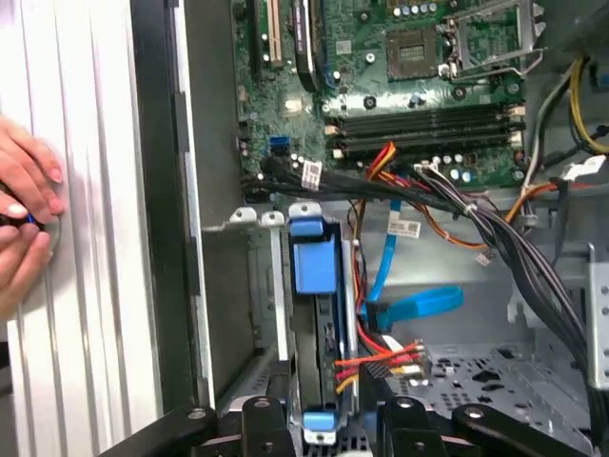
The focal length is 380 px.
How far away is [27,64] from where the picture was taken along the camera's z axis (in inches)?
15.77

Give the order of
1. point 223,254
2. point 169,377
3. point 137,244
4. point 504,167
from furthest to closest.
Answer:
point 137,244 > point 504,167 > point 223,254 > point 169,377

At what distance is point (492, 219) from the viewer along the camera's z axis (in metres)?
0.258

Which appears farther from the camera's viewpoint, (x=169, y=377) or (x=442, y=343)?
(x=442, y=343)

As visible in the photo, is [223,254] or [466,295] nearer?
[223,254]

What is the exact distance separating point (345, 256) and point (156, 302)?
0.104 m

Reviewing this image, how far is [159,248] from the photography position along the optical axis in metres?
0.196

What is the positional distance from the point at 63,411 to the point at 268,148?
365 millimetres

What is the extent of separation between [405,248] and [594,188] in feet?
0.510

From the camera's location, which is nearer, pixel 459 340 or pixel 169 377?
pixel 169 377

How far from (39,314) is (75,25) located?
0.312 meters

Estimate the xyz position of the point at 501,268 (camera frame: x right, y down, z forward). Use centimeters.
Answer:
(17.8, 3.2, 33.4)

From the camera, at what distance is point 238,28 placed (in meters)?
0.345

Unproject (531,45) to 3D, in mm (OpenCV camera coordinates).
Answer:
(175, -143, 284)

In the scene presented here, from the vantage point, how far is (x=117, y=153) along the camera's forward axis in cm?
38.7

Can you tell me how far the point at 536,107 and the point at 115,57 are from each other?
40.1 cm

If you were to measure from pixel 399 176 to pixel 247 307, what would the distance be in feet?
0.579

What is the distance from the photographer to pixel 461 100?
0.318 m

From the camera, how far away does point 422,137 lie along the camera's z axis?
0.315 m

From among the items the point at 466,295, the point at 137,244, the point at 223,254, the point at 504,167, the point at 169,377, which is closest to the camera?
the point at 169,377

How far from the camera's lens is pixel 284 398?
119 millimetres

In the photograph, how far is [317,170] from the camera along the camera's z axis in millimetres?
262

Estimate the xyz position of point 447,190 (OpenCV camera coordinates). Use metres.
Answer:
(0.103, -0.030, 0.267)
